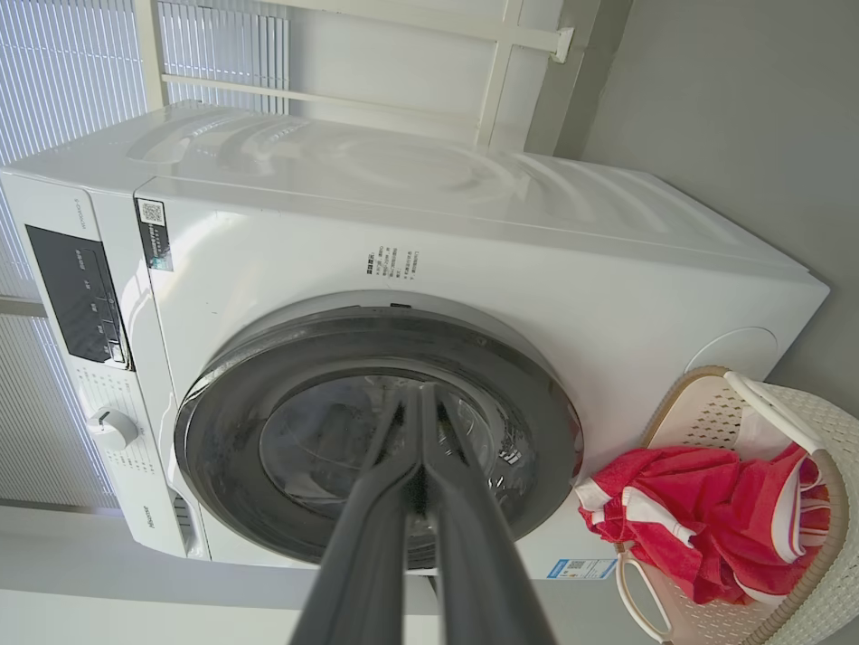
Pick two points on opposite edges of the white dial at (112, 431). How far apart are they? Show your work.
Real size ~ 5.4 cm
Edge pixels: (94, 413), (126, 445)
Apparent size = sqrt((126 - 94)**2 + (445 - 413)**2) = 45 px
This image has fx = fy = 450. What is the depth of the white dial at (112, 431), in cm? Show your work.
Distance = focal length * real size / apparent size = 450 * 5.4 / 45 = 54.0 cm
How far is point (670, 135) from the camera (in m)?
0.736
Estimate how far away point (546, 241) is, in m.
0.415
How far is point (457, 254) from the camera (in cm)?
40.7
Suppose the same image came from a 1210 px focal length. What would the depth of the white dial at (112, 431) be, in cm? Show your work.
Distance = focal length * real size / apparent size = 1210 * 5.4 / 45 = 145.2 cm
